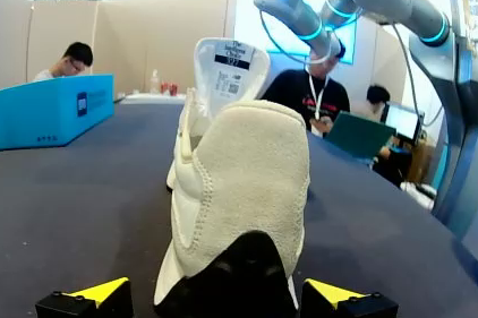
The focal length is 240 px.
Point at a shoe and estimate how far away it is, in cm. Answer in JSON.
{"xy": [224, 283], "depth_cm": 10.5}
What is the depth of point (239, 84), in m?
0.217
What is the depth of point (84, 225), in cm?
20.2
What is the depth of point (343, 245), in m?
0.212
